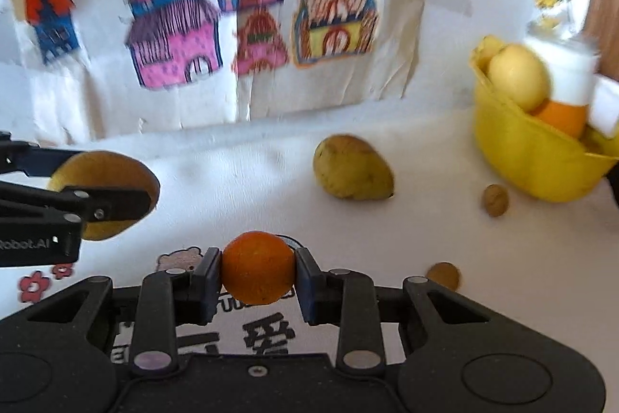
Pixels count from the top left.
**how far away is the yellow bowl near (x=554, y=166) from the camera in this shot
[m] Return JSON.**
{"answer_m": 0.232}

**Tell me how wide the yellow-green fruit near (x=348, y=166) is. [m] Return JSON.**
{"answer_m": 0.064}

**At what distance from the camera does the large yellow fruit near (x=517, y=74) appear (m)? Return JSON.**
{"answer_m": 0.224}

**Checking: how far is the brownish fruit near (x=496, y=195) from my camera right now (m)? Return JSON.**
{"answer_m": 0.270}

